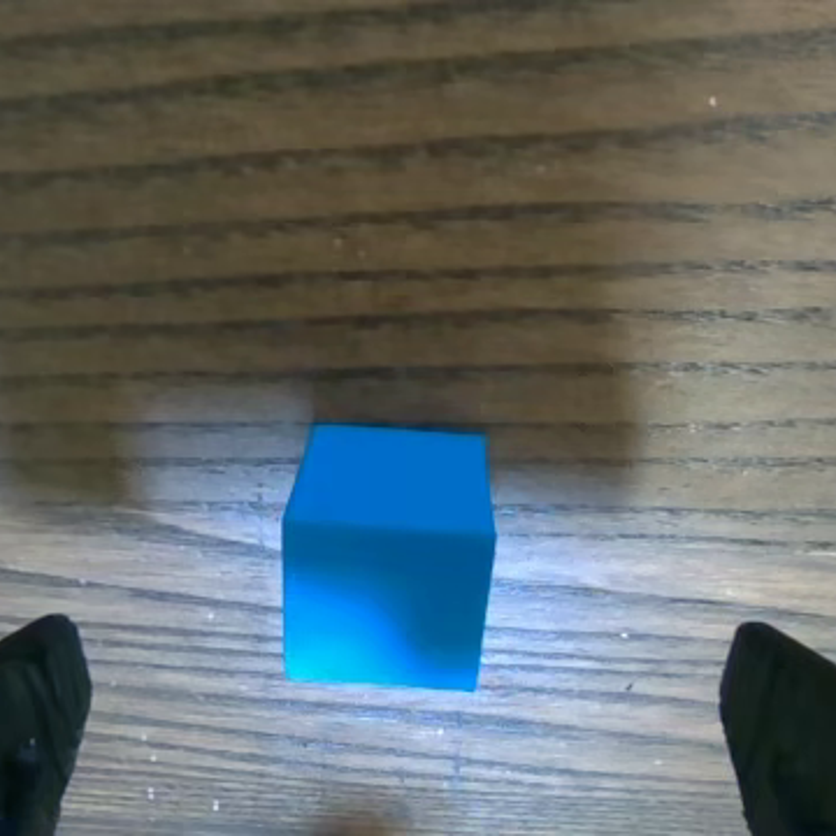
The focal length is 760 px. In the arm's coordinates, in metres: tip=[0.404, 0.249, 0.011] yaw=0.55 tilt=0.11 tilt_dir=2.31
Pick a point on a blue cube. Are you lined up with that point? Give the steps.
Blue cube: pixel (388, 558)
Going straight down, the gripper lands at: (405, 659)
Offset right in the picture ≈ -0.002 m
Offset up in the picture ≈ 0.016 m
Picture right, in the arm's axes = (cos(yaw), sin(yaw)) = (cos(0.55), sin(0.55)) = (0.853, 0.523)
Picture up, in the arm's axes = (-sin(yaw), cos(yaw)) = (-0.523, 0.853)
Move = offset right × picture right + offset up × picture up = -0.002 × (0.853, 0.523) + 0.016 × (-0.523, 0.853) = (-0.010, 0.013) m
New position = tip + move = (0.404, 0.249) + (-0.010, 0.013) = (0.394, 0.262) m
Distance to move = √((-0.010)² + 0.013²) = 0.016 m
Lined up (within 0.02 m)? 0.016 < 0.02, so yes
